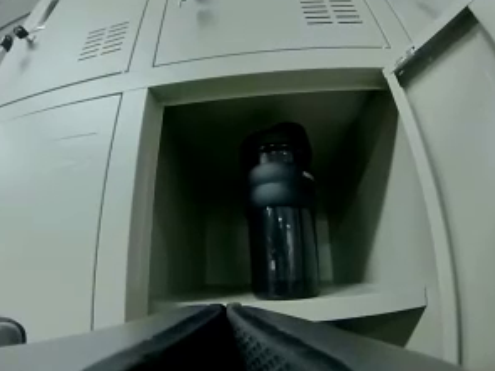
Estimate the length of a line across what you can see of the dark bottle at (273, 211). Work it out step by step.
Actual size ≈ 8.5 cm
Opposite edges: (245, 214), (317, 208)
Size in pixels = √((317 - 245)² + (214 - 208)²) = 72 px
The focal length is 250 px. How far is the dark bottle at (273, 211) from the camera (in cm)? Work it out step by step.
Depth = focal length × actual size / size in pixels = 250 × 8.5 / 72 = 29.5 cm
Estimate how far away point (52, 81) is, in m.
0.294
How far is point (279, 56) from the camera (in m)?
0.249
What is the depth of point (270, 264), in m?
0.266
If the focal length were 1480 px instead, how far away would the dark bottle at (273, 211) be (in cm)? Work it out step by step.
Depth = focal length × actual size / size in pixels = 1480 × 8.5 / 72 = 174.7 cm
